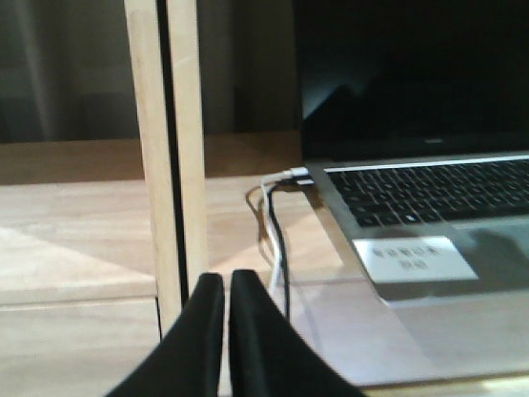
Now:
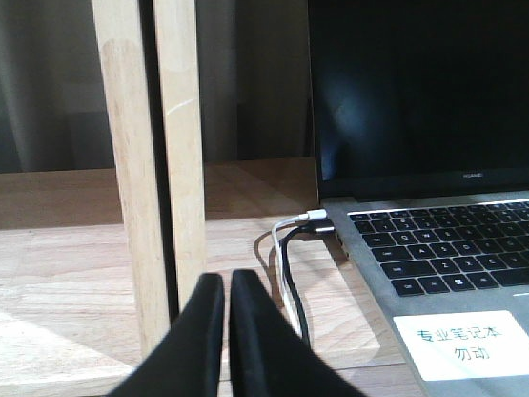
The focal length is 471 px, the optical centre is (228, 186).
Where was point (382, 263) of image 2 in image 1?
[350, 206]
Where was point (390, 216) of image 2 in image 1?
[360, 172]
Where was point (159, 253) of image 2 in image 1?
[168, 178]
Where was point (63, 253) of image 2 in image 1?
[87, 201]
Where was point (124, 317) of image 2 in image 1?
[139, 243]
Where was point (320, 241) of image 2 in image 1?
[301, 192]
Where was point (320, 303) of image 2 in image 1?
[298, 235]
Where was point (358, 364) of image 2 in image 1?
[327, 279]
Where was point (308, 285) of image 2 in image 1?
[288, 223]
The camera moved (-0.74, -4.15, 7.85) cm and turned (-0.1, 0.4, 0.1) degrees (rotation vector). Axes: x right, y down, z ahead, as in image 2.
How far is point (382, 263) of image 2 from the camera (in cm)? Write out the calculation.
In image 1: (350, 206)
Lens distortion: small
Corrected for the turn = (350, 206) rotated by (0.1, -0.4, -0.1) degrees = (347, 205)
Parallax in y = 205 - 263 = -58 px
Pixels from centre = 205 - 186 = 19 px
Depth = (focal length × move down - pixels from centre × move ahead) / parallax = (471 × (-4.15) - 19 × 7.85) / (-58) = (-1954.65 - 149.15) / (-58) = -2103.8 / (-58) = 36.3 cm
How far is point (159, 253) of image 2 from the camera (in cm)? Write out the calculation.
In image 1: (168, 178)
Lens distortion: small
Corrected for the turn = (168, 178) rotated by (0.1, -0.4, -0.1) degrees = (165, 177)
Parallax in y = 177 - 253 = -76 px
Pixels from centre = 177 - 186 = -9 px
Depth = (focal length × move down - pixels from centre × move ahead) / parallax = (471 × (-4.15) - (-9) × 7.85) / (-76) = (-1954.65 - (-70.65)) / (-76) = -1884 / (-76) = 24.8 cm
